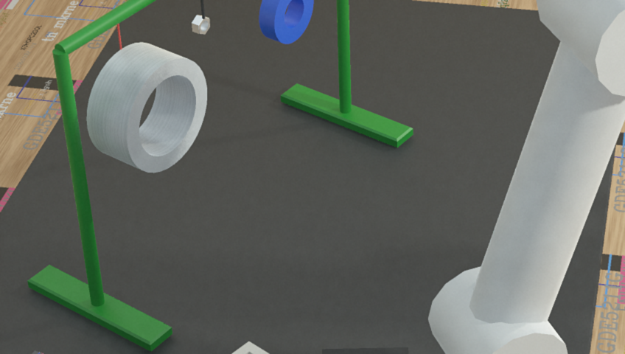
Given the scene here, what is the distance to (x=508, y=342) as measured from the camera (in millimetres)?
1233

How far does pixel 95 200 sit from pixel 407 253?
336 millimetres

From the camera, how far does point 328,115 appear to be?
175.0 cm

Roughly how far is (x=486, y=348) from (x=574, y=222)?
0.12 m

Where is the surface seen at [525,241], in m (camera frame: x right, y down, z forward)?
(0.163, 0.049, 1.213)

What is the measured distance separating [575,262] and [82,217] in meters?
0.48

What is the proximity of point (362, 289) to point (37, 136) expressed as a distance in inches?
63.59

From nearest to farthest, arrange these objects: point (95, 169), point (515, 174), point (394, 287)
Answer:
point (515, 174) → point (394, 287) → point (95, 169)

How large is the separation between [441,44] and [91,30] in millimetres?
627

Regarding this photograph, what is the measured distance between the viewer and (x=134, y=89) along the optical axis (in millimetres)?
1368

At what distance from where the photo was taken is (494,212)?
161.2 cm

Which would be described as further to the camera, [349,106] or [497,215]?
[349,106]

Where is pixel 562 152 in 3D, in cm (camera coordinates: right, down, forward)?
(18.5, -1.8, 117.3)

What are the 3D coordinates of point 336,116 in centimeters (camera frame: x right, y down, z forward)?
(2.6, -6.6, 174.4)

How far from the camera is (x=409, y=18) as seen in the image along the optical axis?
1929mm

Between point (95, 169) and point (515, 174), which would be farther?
point (95, 169)

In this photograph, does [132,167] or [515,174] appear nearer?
[515,174]

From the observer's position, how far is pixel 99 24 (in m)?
1.36

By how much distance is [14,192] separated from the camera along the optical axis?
1.67 m

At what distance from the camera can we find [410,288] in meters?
1.52

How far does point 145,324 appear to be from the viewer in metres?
1.47

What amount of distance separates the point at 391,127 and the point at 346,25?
0.12 m

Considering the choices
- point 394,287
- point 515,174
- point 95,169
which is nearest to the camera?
point 515,174
